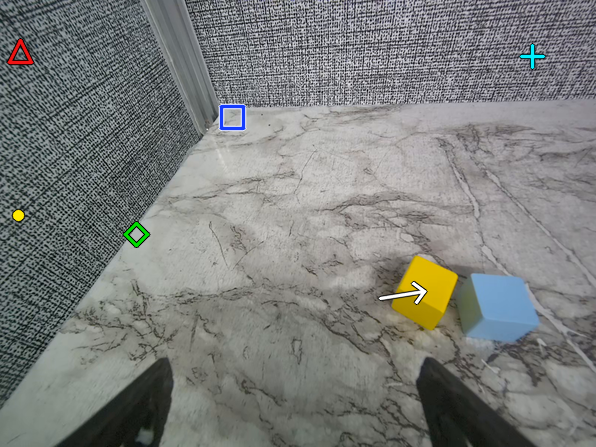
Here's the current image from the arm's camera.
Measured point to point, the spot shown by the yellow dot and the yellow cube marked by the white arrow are 0.34 meters apart.
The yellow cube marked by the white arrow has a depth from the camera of 0.16 meters.
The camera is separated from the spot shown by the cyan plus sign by 0.33 meters.
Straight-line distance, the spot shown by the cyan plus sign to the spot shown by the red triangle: 0.56 meters.
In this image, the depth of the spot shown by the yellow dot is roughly 0.22 meters.
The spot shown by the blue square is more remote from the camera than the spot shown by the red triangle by 0.19 meters.
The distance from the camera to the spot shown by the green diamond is 0.27 meters.
